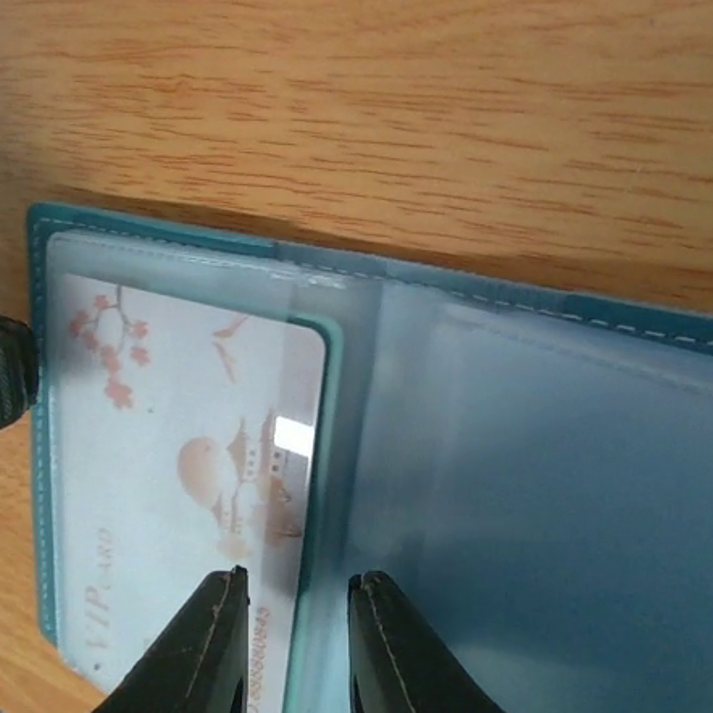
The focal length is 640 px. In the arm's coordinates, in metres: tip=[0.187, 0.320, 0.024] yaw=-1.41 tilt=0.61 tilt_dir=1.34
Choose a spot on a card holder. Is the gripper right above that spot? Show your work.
Card holder: at (576, 473)
Spot straight below the gripper: (310, 594)
Offset right in the picture ≈ 0.036 m
Offset up in the picture ≈ 0.027 m
Picture right, in the arm's axes = (cos(yaw), sin(yaw)) = (cos(-1.41), sin(-1.41)) = (0.160, -0.987)
Picture up, in the arm's axes = (-sin(yaw), cos(yaw)) = (0.987, 0.160)
Move = offset right × picture right + offset up × picture up = 0.036 × (0.160, -0.987) + 0.027 × (0.987, 0.160) = (0.032, -0.031) m
Goal = tip + move = (0.187, 0.320) + (0.032, -0.031) = (0.219, 0.289) m
Length of the move = √(0.032² + (-0.031)²) = 0.045 m
Lined up (within 0.02 m)? 0.045 ≥ 0.02, so no
